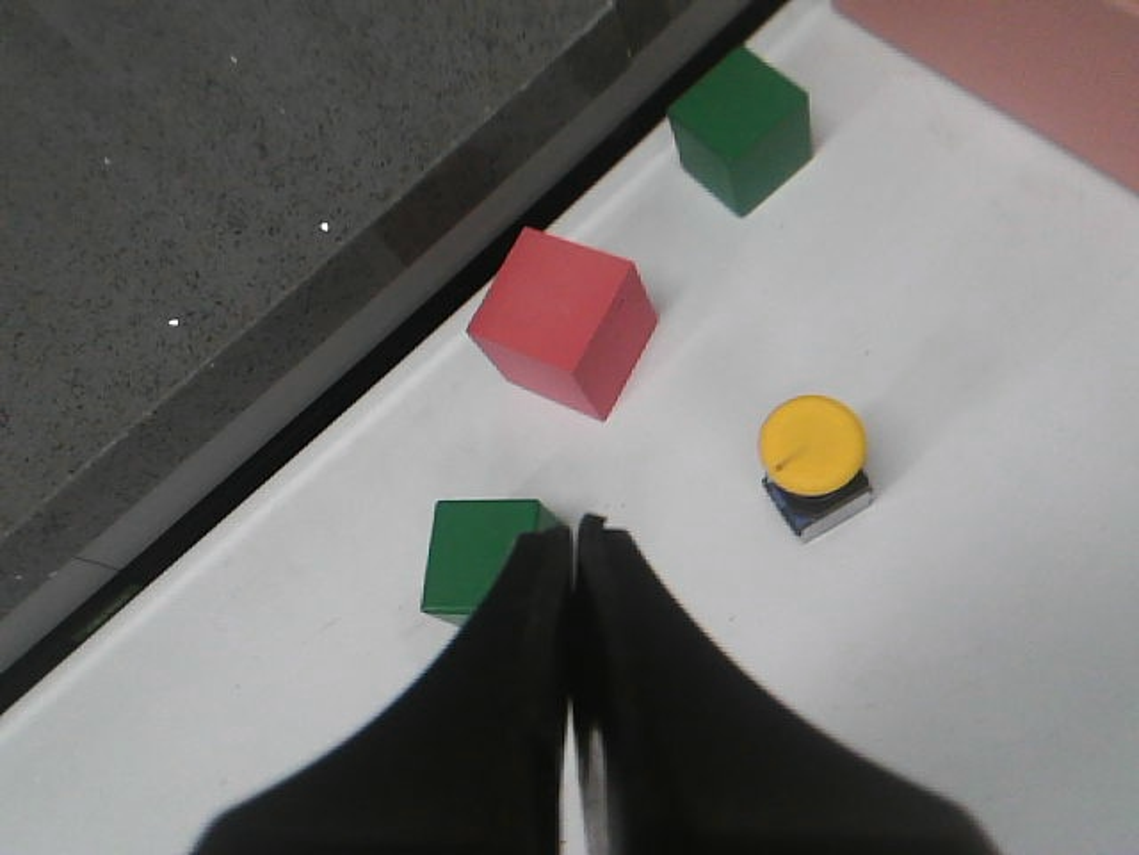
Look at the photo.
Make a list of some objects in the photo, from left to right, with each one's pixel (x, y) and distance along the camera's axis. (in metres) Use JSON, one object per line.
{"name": "green cube", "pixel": [472, 542], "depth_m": 0.373}
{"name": "red cube", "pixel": [568, 323], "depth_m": 0.390}
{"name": "green cube", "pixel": [743, 129], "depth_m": 0.414}
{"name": "dark blue cube", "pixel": [808, 517], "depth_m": 0.359}
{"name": "yellow cylinder", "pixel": [810, 446], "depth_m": 0.319}

